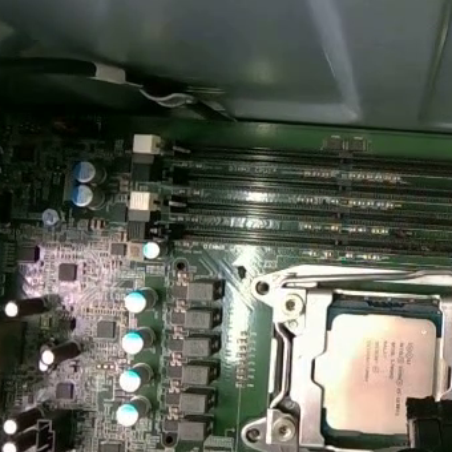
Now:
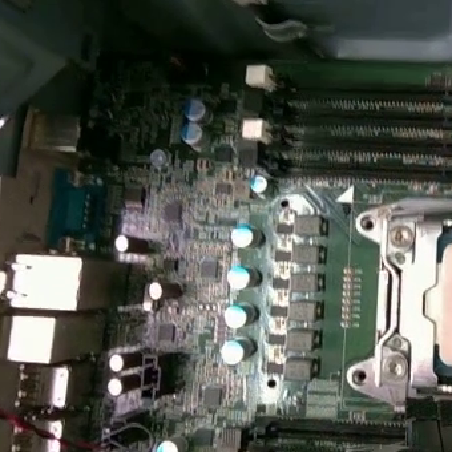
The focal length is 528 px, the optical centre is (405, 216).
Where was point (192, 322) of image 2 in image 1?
[90, 380]
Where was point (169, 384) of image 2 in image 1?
[67, 442]
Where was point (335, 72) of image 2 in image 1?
[232, 132]
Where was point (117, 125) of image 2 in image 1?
[7, 180]
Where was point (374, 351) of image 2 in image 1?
[266, 412]
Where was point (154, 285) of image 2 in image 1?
[47, 350]
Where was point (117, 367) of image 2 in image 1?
[12, 430]
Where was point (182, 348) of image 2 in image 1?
[81, 406]
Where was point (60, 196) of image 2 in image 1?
out of view
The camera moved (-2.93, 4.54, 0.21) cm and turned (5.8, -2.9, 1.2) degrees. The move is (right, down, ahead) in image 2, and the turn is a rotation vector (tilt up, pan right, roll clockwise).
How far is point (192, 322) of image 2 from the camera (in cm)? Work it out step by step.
Match in image 1: (90, 380)
Lens distortion: too large to triangulate
Depth: about 19.4 cm
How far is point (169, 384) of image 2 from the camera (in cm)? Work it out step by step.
Match in image 1: (67, 442)
Lens distortion: too large to triangulate
Depth: about 18.9 cm
